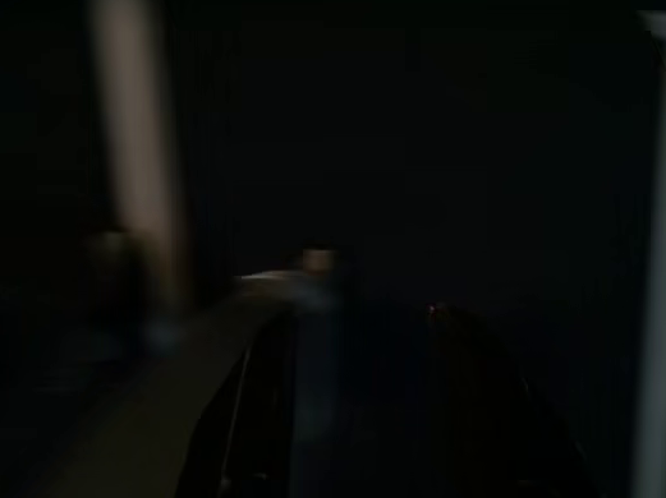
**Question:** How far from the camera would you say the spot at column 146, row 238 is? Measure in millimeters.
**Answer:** Approximately 658 mm

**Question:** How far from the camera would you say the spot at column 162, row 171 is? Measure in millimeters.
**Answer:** Approximately 645 mm

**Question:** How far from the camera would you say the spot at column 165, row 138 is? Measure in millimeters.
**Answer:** Approximately 638 mm

